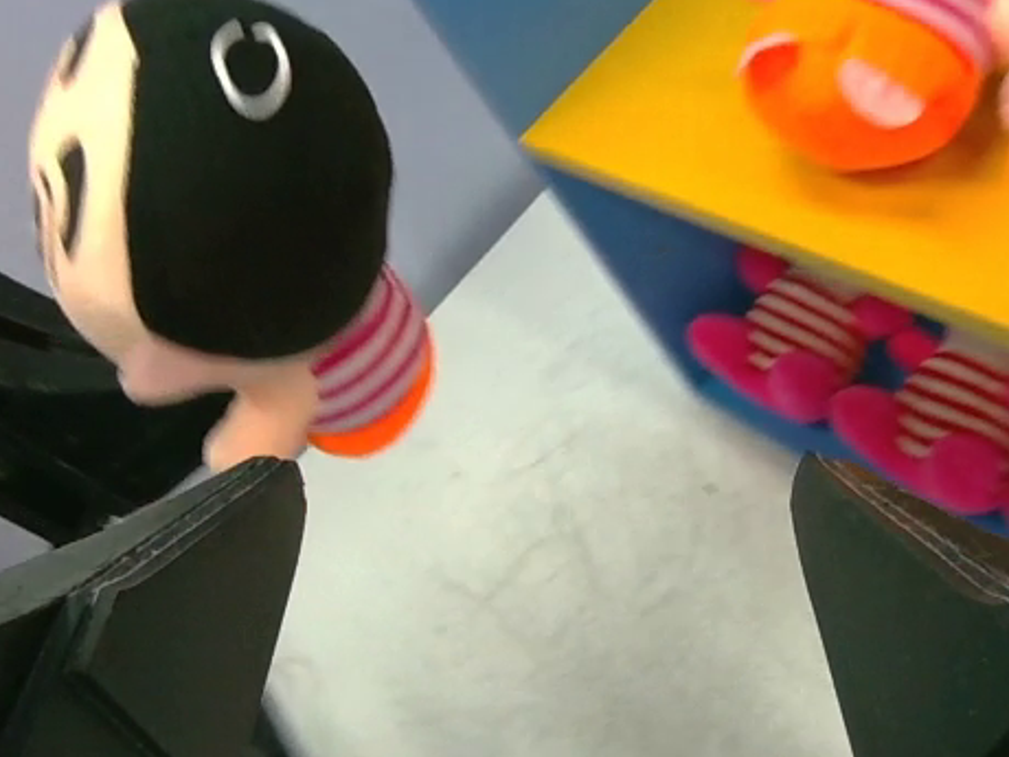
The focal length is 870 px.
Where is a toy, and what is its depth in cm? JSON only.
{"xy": [213, 159], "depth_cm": 19.9}
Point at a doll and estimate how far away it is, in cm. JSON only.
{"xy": [867, 62], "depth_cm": 28.6}
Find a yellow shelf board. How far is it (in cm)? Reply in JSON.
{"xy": [656, 126], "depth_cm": 42.3}
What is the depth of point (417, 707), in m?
0.630
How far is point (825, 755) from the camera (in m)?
0.479
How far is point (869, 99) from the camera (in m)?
0.285
